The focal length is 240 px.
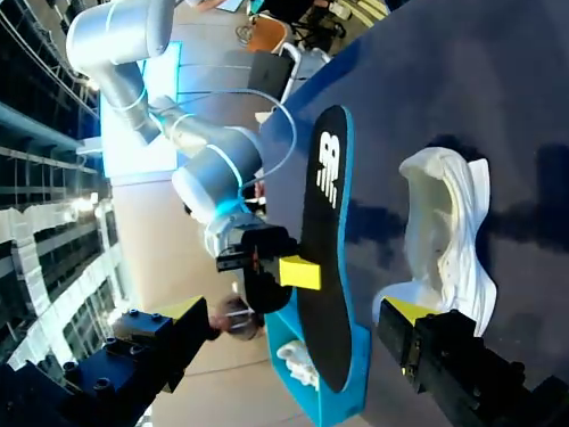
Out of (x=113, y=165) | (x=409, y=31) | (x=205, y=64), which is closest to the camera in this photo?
(x=409, y=31)

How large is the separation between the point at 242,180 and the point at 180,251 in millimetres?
2052

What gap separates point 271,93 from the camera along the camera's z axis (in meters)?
1.494

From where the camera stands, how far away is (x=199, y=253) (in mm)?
2247

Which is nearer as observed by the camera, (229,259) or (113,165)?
(229,259)

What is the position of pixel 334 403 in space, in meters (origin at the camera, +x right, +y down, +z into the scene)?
(0.113, 0.461, 0.440)

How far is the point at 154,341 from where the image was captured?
2.40 inches

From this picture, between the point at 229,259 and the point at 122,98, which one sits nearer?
the point at 229,259

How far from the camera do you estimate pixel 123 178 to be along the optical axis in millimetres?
1873

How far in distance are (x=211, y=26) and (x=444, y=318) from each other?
259.0cm

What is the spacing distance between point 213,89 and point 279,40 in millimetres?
733

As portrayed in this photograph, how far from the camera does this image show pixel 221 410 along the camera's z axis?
156.4 centimetres

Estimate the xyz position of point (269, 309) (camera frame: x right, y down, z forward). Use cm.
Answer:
(-2.0, 12.3, 29.3)

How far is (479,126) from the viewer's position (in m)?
0.222

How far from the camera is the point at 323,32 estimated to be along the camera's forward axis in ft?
5.175

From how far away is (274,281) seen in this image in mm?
290

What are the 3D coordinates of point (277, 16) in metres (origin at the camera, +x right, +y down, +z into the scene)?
(-0.078, -1.530, 1.416)

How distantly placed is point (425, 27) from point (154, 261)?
253.8 cm

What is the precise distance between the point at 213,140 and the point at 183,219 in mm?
1916

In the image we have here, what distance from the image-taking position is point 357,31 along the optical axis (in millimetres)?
1297

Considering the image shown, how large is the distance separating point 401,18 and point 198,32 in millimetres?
2202

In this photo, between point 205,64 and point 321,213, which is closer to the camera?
point 321,213

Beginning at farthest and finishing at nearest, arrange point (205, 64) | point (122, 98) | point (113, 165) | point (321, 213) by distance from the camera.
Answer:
point (205, 64)
point (113, 165)
point (122, 98)
point (321, 213)
